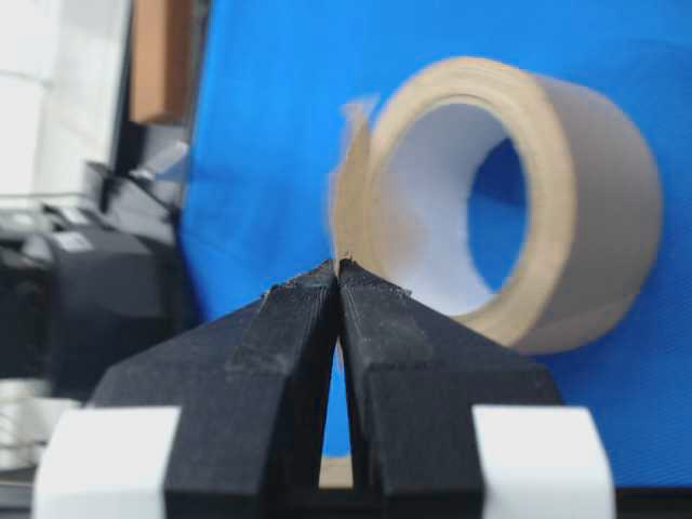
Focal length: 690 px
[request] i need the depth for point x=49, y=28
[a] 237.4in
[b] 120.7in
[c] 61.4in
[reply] [b]
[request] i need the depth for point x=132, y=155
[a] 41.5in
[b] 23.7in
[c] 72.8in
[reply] [b]
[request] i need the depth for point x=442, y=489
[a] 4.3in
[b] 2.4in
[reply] [b]
